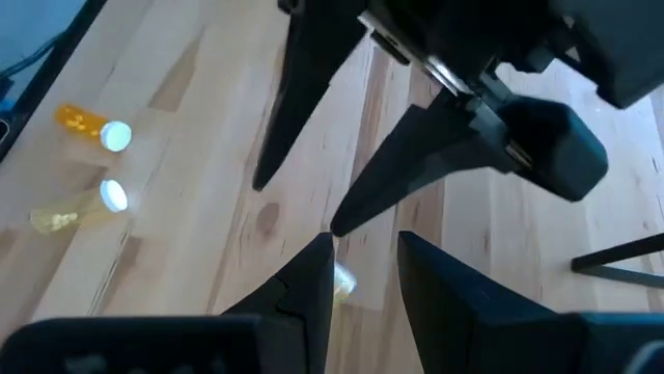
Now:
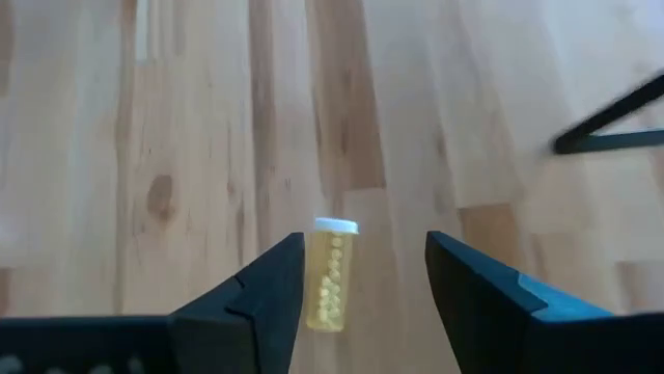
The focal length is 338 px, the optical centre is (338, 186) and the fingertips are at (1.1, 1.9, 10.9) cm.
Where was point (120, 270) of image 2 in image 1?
[224, 263]
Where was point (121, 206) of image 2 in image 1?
[237, 213]
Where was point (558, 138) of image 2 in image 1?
[576, 260]
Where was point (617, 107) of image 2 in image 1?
[625, 247]
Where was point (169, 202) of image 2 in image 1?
[273, 225]
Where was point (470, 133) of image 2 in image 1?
[510, 238]
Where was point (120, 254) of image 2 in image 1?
[227, 250]
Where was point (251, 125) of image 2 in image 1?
[348, 186]
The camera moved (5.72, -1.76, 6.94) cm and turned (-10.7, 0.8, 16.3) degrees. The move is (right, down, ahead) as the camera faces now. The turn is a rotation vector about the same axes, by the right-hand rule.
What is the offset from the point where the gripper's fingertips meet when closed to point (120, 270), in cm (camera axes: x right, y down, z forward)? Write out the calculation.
Match in image 1: (224, 263)
Lens distortion: small
Corrected for the turn = (224, 263) rotated by (10.7, -0.8, -16.3) degrees = (239, 228)
Shift in x = 239 - 120 = 119 px
Pixels from centre = 239 - 338 = -99 px
Depth = (focal length * move right - pixels from centre * move ahead) / shift = (338 * 5.72 - (-99) * 6.94) / 119 = (1933.36 - (-687.06)) / 119 = 2620.42 / 119 = 22.0 cm
Right of the camera ≈ -14.4 cm
Down from the camera ≈ 5.5 cm
Offset = (right, down, depth) - fingertips = (-14.4, 5.5, 22.0) - (1.1, 1.9, 10.9) = (-15.5, 3.6, 11.1) cm
Would closing now pinch that exact spot? no
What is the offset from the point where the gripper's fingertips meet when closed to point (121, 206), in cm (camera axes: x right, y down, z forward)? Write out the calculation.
Match in image 1: (237, 213)
Lens distortion: small
Corrected for the turn = (237, 213) rotated by (10.7, -0.8, -16.3) degrees = (235, 179)
Shift in x = 235 - 121 = 114 px
Pixels from centre = 235 - 338 = -103 px
Depth = (focal length * move right - pixels from centre * move ahead) / shift = (338 * 5.72 - (-103) * 6.94) / 114 = (1933.36 - (-714.82)) / 114 = 2648.18 / 114 = 23.2 cm
Right of the camera ≈ -15.1 cm
Down from the camera ≈ 1.3 cm
Offset = (right, down, depth) - fingertips = (-15.1, 1.3, 23.2) - (1.1, 1.9, 10.9) = (-16.2, -0.6, 12.3) cm
Would closing now pinch that exact spot? no
